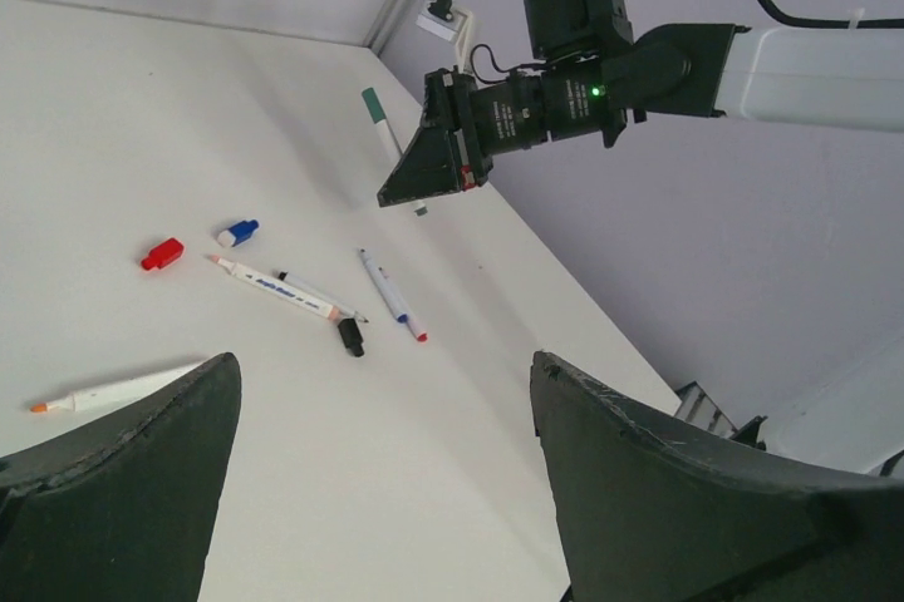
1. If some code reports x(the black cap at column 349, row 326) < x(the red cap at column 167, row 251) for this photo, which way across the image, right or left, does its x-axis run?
left
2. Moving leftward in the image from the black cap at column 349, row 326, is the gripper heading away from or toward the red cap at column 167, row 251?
toward
